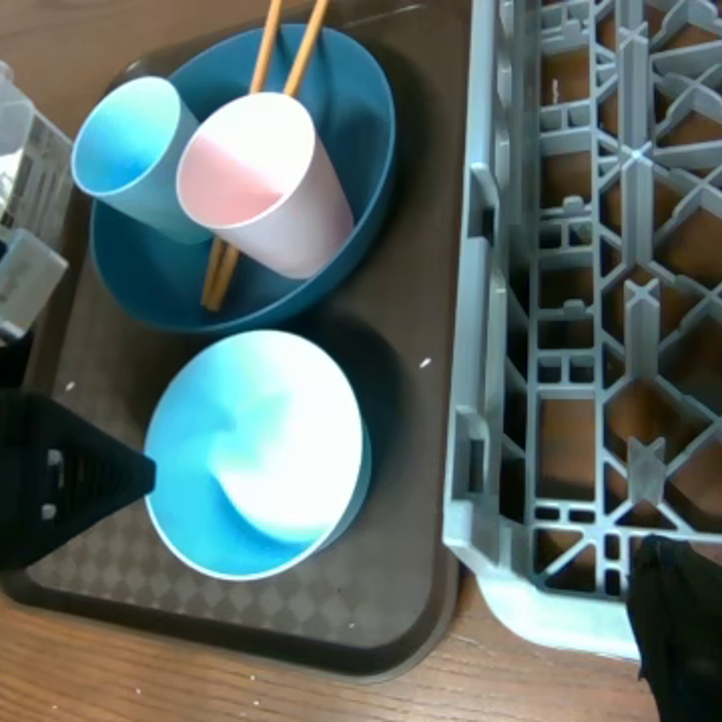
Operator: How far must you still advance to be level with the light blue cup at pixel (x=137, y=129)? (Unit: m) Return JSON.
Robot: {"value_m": 0.34}
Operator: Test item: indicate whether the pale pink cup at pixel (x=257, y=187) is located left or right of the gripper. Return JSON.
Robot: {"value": "left"}
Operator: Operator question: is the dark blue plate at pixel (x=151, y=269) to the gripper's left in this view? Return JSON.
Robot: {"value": true}
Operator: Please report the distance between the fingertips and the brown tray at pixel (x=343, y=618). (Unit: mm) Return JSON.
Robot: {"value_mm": 235}
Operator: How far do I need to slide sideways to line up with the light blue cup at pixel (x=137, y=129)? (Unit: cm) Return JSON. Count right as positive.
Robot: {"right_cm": -10}
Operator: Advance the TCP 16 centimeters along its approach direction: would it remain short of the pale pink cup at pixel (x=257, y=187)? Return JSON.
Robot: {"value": true}
